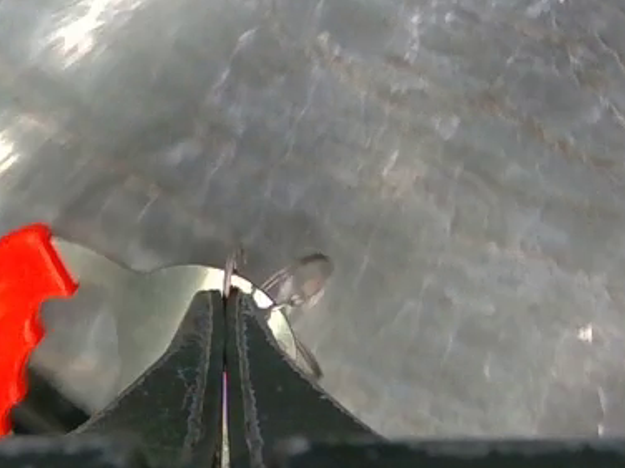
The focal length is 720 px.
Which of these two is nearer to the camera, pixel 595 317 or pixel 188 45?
pixel 188 45

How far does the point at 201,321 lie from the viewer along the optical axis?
123 millimetres

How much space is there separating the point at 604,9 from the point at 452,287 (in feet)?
0.275

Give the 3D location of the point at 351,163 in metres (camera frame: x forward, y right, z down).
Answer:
(0.202, 0.010, -0.020)

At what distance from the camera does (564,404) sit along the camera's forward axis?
0.736 ft

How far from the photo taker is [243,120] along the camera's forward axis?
0.649 feet

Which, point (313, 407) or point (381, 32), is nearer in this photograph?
point (313, 407)

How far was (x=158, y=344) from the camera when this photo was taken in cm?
21.8

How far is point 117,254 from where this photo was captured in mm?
210

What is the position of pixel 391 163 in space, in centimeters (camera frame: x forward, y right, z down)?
(20.2, 2.1, -2.0)

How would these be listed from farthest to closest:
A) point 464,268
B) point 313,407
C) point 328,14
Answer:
point 464,268
point 328,14
point 313,407

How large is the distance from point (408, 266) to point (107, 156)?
0.092 m

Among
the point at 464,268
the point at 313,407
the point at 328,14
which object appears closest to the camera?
the point at 313,407

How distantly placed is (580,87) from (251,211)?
94 millimetres

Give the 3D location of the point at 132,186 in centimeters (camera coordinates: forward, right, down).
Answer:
(20.3, -5.3, -1.4)

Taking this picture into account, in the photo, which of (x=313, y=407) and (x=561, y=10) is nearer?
(x=313, y=407)

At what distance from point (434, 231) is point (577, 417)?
74mm

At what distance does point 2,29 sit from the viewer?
190 mm

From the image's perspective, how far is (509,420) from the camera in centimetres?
22.6

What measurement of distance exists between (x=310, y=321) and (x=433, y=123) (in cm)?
6.8

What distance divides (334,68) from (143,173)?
6.1cm

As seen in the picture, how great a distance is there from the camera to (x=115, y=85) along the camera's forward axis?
0.195 metres

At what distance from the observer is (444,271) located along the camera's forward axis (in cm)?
21.1
